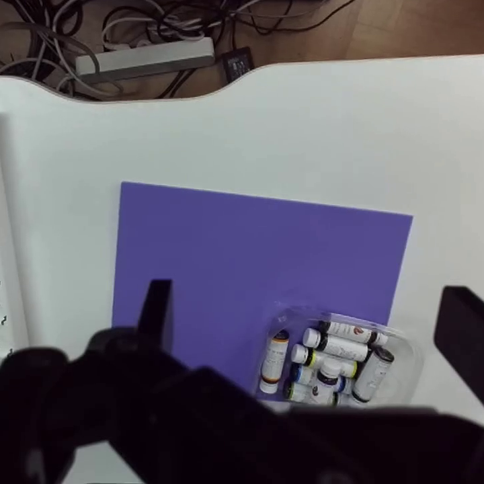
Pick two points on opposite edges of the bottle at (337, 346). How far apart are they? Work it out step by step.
Physical size ≈ 7.6 cm
Edge pixels: (303, 336), (366, 355)
Size in pixels = √((366 - 303)² + (355 - 336)²) = 66 px
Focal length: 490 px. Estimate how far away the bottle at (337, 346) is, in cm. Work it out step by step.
Distance from the camera = focal length · physical size / size in pixels = 490 · 7.6 / 66 = 56.4 cm
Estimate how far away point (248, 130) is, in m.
0.52
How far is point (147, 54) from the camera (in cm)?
123.1
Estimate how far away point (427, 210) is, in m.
0.56
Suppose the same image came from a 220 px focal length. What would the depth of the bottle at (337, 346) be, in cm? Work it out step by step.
Distance from the camera = focal length · physical size / size in pixels = 220 · 7.6 / 66 = 25.3 cm
